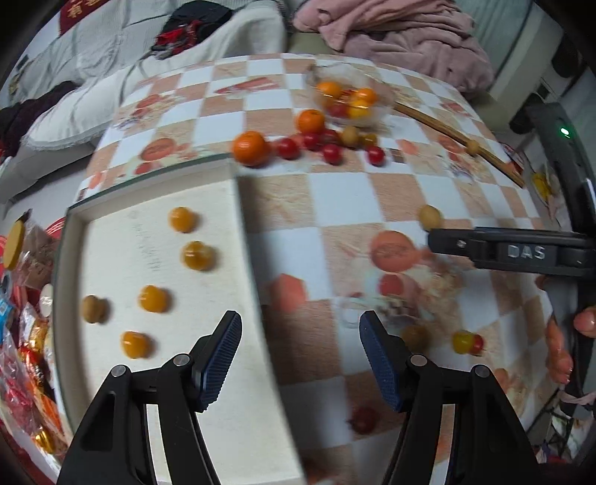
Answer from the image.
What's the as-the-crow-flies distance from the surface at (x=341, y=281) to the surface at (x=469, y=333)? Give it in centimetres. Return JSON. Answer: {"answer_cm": 13.4}
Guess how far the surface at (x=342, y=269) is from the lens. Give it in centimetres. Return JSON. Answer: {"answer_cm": 19.1}
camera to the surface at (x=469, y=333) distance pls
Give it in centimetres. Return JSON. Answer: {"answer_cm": 16.0}
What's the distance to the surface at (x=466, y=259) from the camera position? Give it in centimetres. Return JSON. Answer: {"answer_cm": 20.6}
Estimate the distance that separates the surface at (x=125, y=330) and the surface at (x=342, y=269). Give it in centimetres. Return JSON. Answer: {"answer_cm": 19.9}
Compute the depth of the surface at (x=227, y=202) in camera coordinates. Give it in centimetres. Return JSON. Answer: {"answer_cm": 20.5}
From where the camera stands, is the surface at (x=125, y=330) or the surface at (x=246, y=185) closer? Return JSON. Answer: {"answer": "surface at (x=125, y=330)"}
